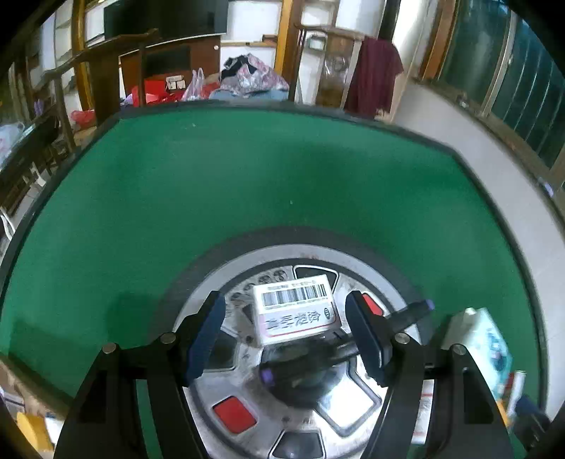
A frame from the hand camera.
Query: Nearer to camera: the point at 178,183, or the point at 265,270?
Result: the point at 265,270
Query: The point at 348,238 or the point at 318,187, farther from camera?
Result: the point at 318,187
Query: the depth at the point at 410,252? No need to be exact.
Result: 18 centimeters
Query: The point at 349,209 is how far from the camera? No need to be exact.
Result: 21 centimeters
